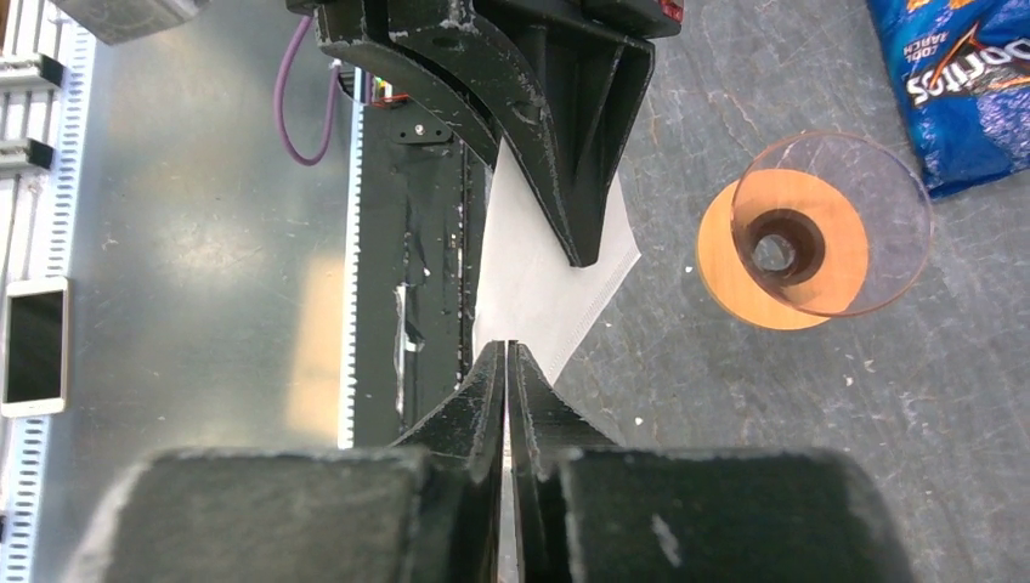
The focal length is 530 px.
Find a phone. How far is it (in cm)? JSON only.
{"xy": [37, 298], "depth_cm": 59.9}
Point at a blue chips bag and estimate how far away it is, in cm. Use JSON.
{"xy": [956, 41], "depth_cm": 49.2}
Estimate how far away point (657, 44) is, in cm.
56.7
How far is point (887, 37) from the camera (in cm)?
51.7
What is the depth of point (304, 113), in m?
0.60
